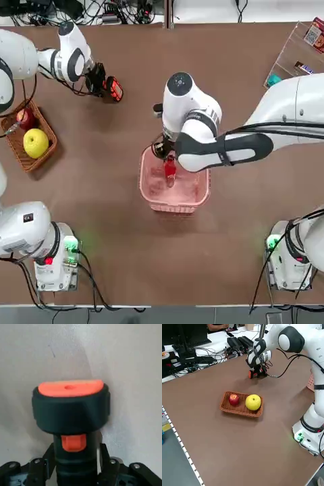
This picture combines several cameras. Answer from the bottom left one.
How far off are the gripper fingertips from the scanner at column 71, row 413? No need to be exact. Roughly 9 cm.
